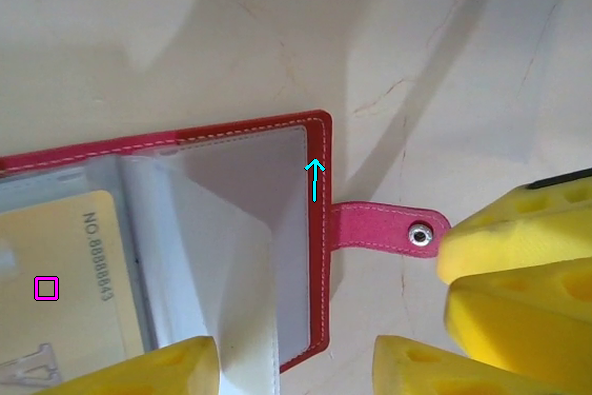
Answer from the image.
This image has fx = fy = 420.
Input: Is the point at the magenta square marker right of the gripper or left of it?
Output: left
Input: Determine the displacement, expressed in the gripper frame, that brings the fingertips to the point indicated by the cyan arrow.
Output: right by 0.3 in, up by 0.8 in, forward by 2.8 in
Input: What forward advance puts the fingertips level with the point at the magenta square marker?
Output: 0.4 in
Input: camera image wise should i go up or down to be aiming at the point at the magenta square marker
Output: up
